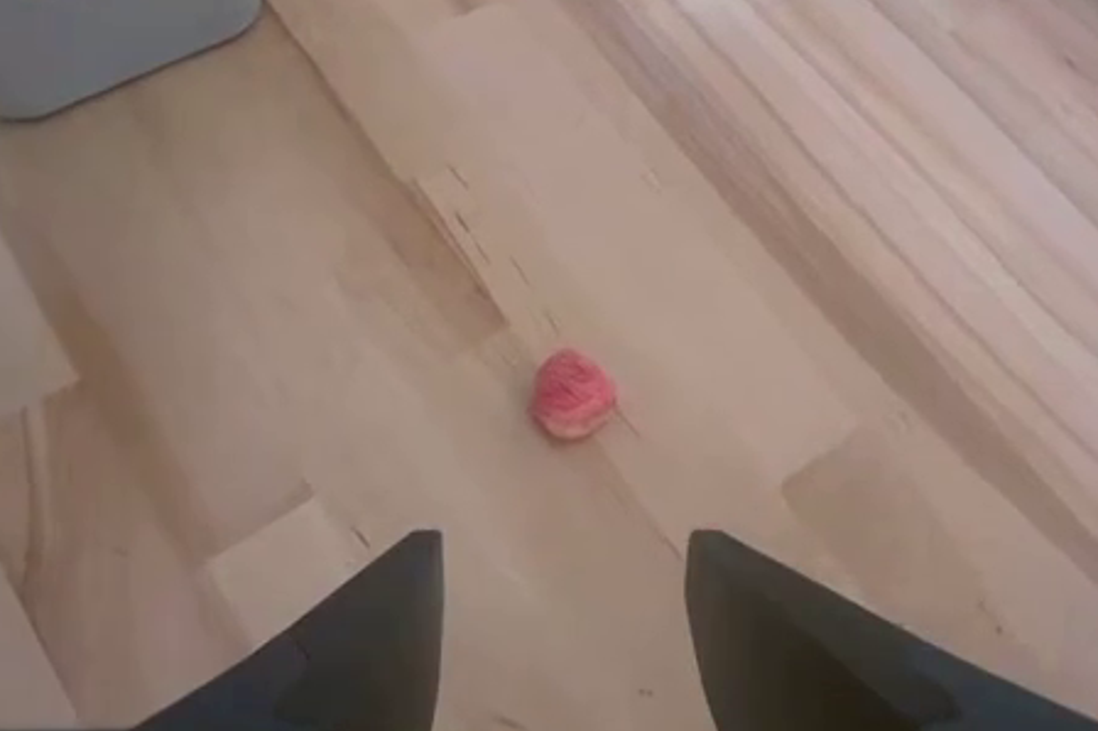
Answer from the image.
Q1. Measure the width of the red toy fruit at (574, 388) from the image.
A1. Approx. 29 millimeters.

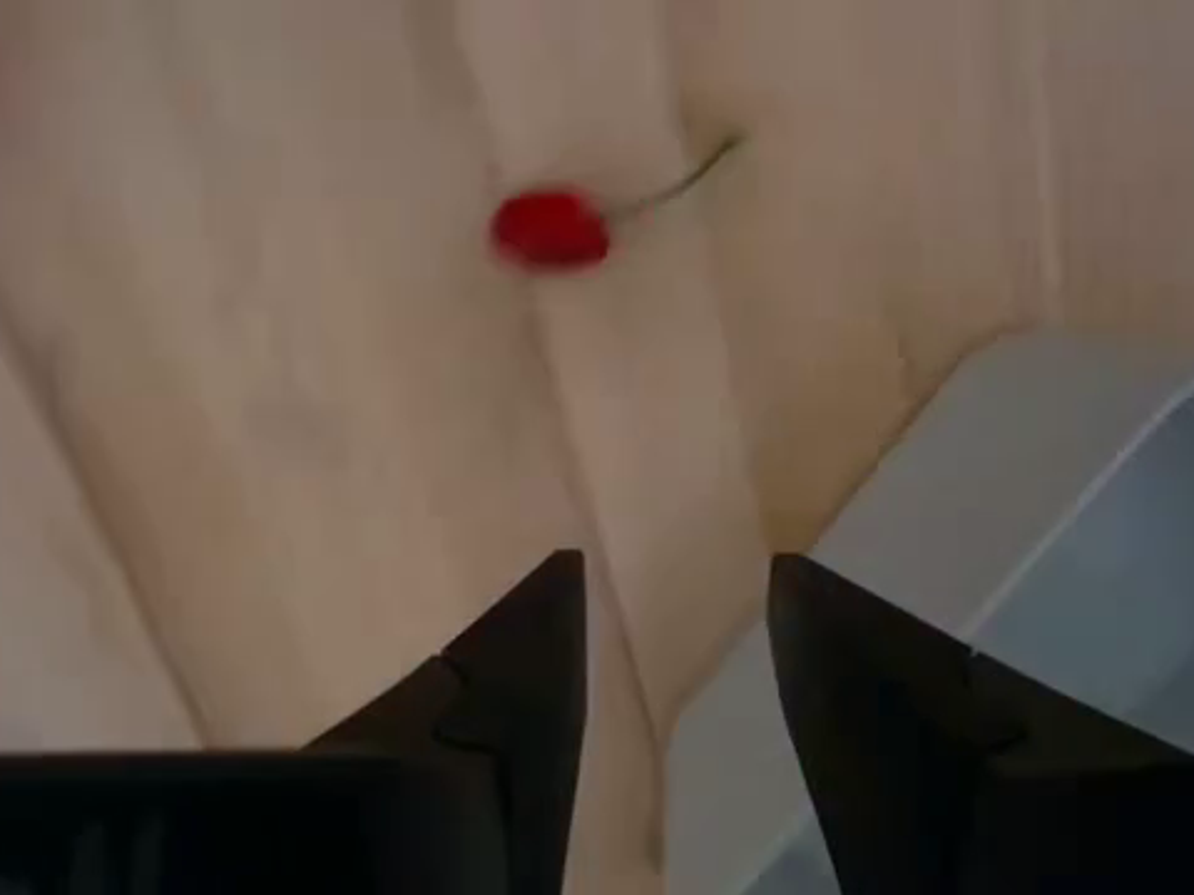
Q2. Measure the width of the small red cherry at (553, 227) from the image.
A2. Approx. 20 millimeters.

